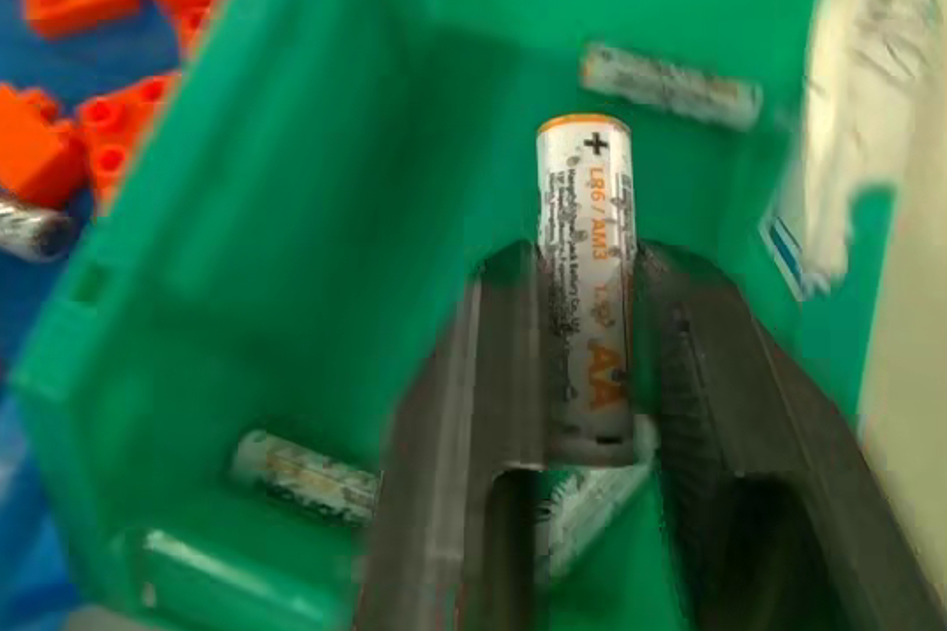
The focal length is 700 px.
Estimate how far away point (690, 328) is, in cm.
6.9
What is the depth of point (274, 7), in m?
0.135
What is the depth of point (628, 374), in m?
0.087
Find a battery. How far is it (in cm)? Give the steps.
Pixel: (586, 288)
Edges: (584, 115), (591, 465)
Size in the image = sqrt((591 - 584)**2 + (465 - 115)**2) = 350 px
Actual size ~ 4.9 cm
Distance = focal length * actual size / size in the image = 700 * 4.9 / 350 = 9.8 cm
